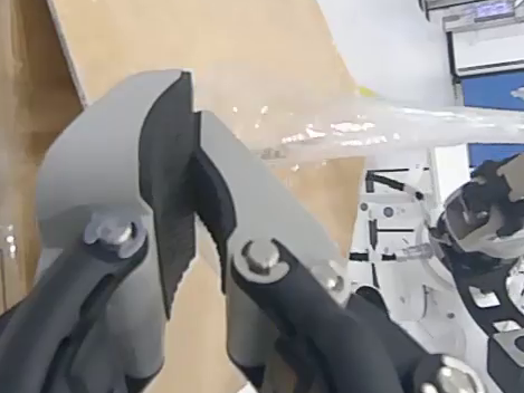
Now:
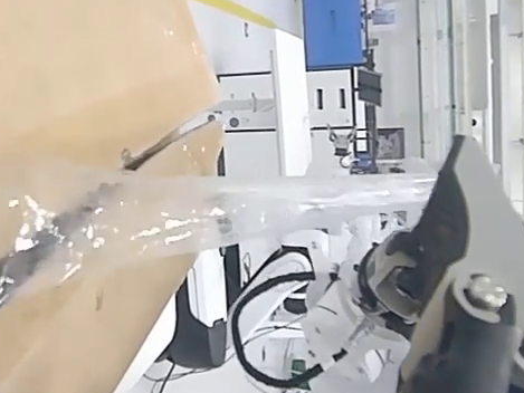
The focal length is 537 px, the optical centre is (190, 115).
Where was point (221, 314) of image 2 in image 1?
out of view
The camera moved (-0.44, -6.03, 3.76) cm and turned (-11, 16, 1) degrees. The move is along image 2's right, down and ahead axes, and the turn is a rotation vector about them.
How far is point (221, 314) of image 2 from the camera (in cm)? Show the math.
Same point in image 1: out of view, so can't triangulate
Depth by eye ≈ 215.8 cm
